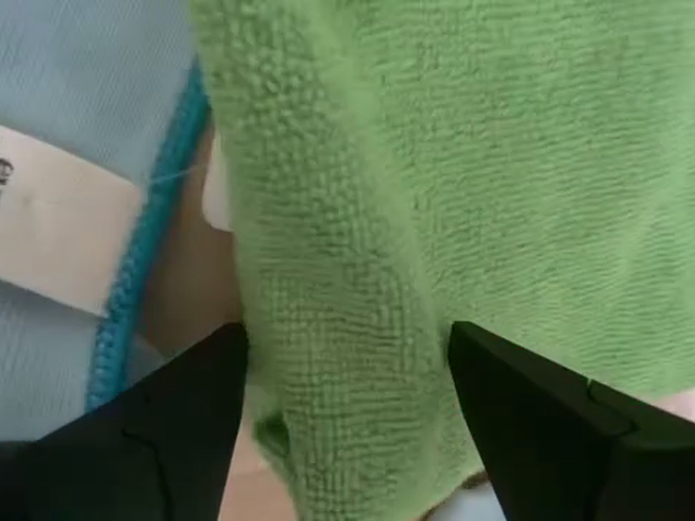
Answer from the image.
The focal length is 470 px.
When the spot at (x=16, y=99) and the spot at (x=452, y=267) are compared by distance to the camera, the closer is the spot at (x=16, y=99).
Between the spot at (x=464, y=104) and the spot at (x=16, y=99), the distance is 8.9 cm.
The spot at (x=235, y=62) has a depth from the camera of 8.1 cm.
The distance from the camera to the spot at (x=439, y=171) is 11.2 cm.
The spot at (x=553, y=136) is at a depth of 12.0 cm.
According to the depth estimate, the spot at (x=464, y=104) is 10.9 cm from the camera.
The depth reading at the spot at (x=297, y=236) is 9.2 cm.
